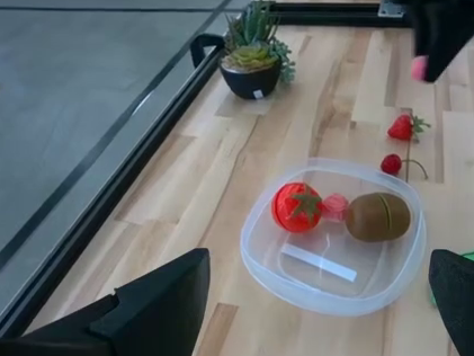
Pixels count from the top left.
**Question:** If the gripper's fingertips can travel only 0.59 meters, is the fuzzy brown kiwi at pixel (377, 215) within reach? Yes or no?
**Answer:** yes

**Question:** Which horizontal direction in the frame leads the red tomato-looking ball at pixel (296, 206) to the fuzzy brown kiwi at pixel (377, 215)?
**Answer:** right

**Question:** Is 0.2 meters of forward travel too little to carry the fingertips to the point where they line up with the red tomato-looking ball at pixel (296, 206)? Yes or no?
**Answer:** yes

